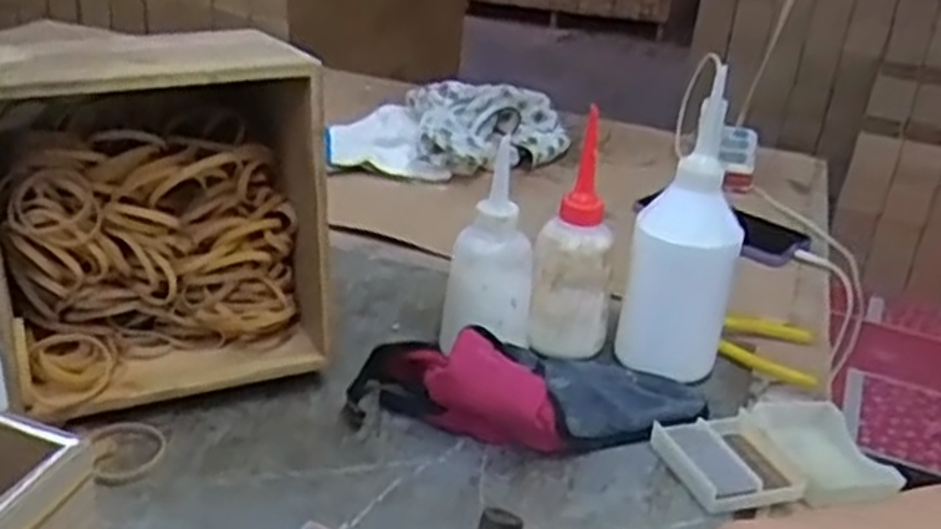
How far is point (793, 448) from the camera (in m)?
0.578
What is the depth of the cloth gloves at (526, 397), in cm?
60.7
